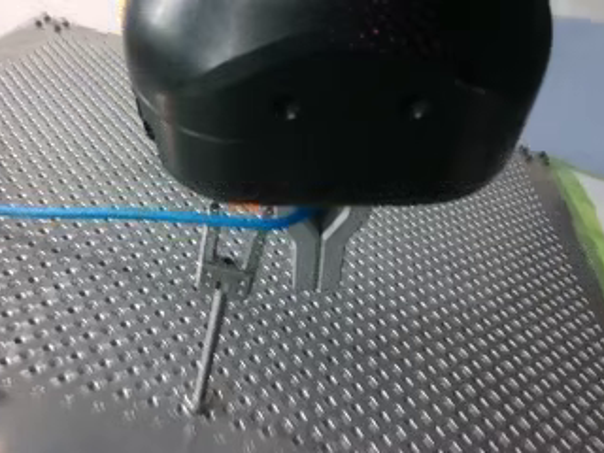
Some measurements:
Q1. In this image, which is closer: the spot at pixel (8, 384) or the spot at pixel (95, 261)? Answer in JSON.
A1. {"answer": "spot at pixel (8, 384)"}

